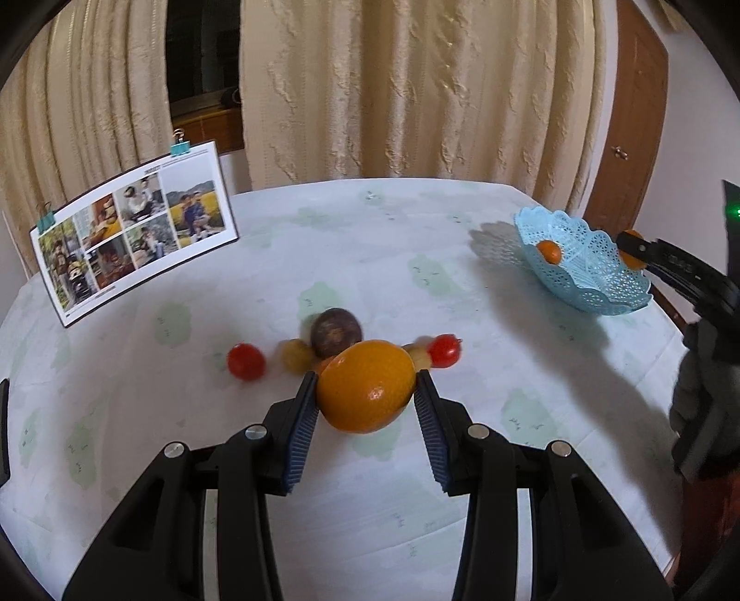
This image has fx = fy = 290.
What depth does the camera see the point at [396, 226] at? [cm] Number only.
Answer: 38.3
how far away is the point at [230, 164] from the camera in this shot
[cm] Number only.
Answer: 60.9
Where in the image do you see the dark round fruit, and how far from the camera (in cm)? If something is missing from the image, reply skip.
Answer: [335, 332], 21.3 cm
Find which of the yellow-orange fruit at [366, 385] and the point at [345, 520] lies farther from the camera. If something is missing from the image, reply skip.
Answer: point at [345, 520]
